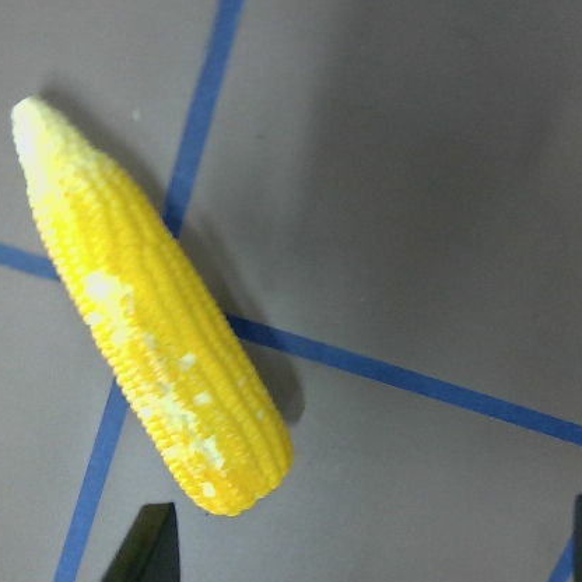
EE-frame delta to the corn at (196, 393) (cm) ... 6.2 left, then 0.2 up, then 9.6 forward
